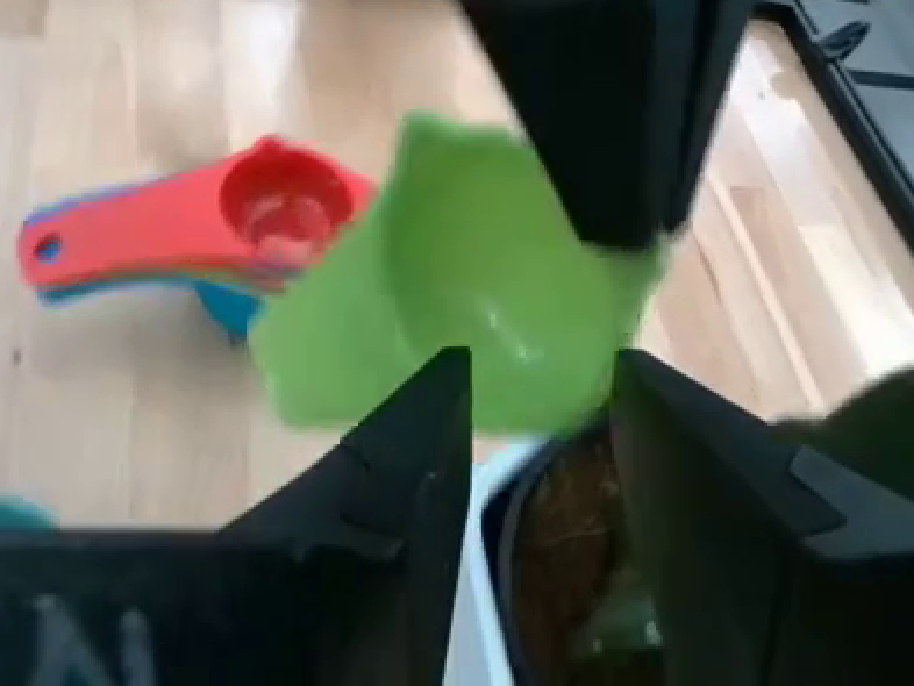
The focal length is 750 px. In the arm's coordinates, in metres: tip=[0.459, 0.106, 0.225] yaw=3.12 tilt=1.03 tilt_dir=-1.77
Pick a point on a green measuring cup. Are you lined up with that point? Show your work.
Green measuring cup: at (452, 280)
Going straight down, the gripper lands at: (506, 433)
Gap right in the picture ≈ -0.011 m
Gap up in the picture ≈ 0.022 m
Picture right, in the arm's axes = (cos(yaw), sin(yaw)) = (cos(3.12), sin(3.12)) = (-1.000, 0.022)
Picture up, in the arm's axes = (-sin(yaw), cos(yaw)) = (-0.022, -1.000)
Move = gap right × picture right + gap up × picture up = -0.011 × (-1.000, 0.022) + 0.022 × (-0.022, -1.000) = (0.011, -0.022) m
New position = tip + move = (0.459, 0.106) + (0.011, -0.022) = (0.470, 0.084) m
Distance to move = √(0.011² + (-0.022)²) = 0.025 m
Lined up (within 0.02 m)? 0.025 ≥ 0.02, so no
